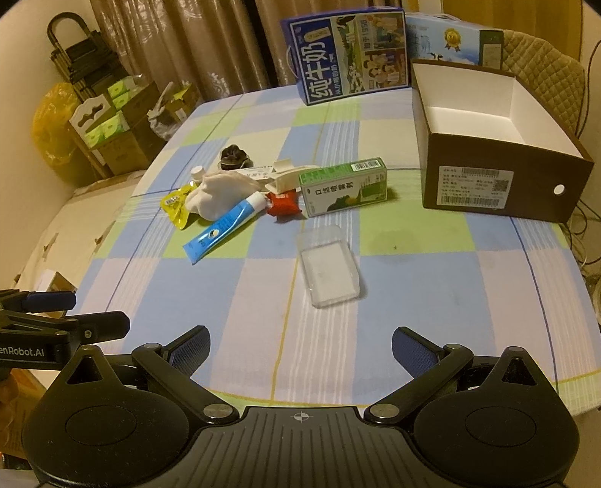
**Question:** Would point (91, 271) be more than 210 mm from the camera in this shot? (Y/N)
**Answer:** Y

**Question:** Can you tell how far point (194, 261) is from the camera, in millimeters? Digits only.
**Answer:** 383

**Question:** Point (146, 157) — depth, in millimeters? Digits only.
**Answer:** 1211

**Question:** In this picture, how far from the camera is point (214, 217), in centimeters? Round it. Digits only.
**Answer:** 42

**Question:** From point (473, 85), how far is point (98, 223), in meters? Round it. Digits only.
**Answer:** 1.45

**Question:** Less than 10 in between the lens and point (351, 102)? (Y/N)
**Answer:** N

